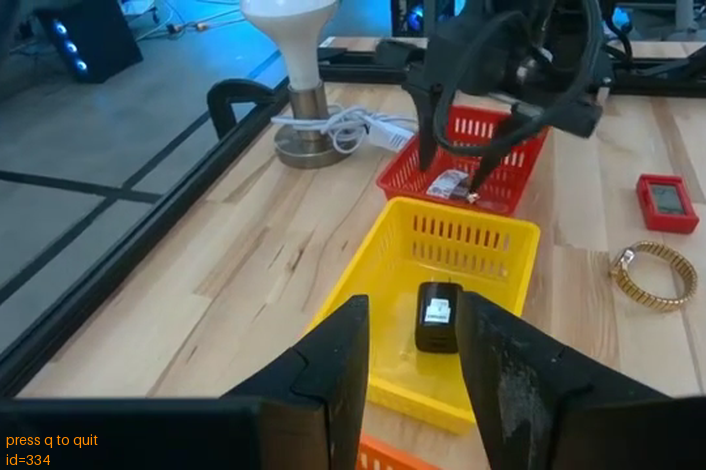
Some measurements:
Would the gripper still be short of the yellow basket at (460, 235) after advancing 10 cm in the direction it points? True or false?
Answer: True.
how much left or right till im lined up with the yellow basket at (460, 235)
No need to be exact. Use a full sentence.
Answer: The left/right displacement of the yellow basket at (460, 235) relative to the tool tip is 5 cm right.
